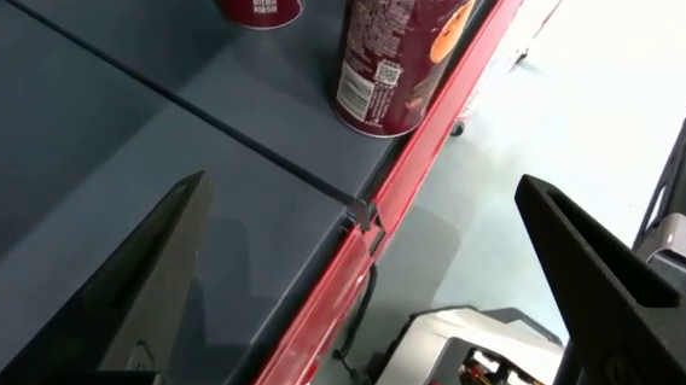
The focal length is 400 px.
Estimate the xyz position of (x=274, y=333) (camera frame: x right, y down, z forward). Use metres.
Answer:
(-0.035, 0.073, 0.203)

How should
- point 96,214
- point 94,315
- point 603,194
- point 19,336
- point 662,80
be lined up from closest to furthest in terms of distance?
point 94,315 → point 19,336 → point 96,214 → point 603,194 → point 662,80

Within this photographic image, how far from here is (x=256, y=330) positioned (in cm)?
19.9

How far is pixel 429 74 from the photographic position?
220 millimetres

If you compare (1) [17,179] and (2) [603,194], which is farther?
(2) [603,194]

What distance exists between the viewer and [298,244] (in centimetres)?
22.3

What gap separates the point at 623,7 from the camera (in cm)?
175.2

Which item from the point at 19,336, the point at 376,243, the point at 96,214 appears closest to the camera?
the point at 19,336

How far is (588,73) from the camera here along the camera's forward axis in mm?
1640

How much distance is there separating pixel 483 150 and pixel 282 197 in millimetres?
1302

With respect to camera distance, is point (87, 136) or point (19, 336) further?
point (87, 136)

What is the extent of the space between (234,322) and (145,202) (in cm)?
8.8

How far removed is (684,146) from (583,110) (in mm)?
1225

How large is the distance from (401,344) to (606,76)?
1.455m

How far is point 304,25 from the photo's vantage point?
1.004 ft

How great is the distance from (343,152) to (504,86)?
4.914 feet

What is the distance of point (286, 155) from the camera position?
251mm

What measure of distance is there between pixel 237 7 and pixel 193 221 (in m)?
0.224

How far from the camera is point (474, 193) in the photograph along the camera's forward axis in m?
1.331

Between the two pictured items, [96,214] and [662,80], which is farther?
[662,80]

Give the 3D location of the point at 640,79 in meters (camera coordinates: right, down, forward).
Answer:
(1.215, -0.463, 1.664)

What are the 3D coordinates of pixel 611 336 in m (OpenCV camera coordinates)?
(0.057, 0.031, 0.085)

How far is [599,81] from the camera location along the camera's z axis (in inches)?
64.12
